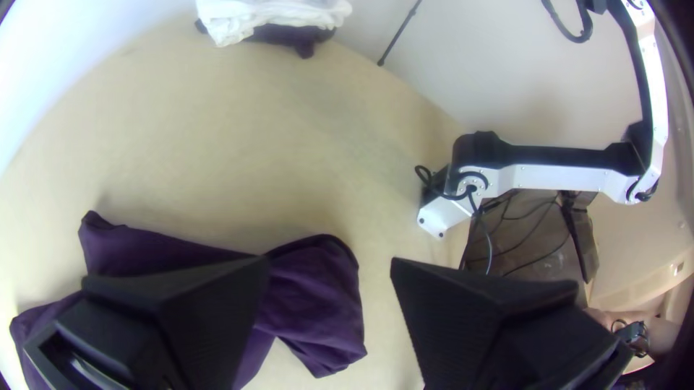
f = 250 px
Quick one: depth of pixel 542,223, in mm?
Pixel 542,223 sits about 530 mm away.
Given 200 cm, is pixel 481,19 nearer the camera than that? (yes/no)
yes
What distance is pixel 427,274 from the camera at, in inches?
Roughly 3.0 in.
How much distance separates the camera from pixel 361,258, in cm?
29.0 cm from the camera.
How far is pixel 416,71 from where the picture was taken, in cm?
Maybe 111.9 cm.
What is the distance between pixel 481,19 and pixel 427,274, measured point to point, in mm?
The distance is about 1198 mm.
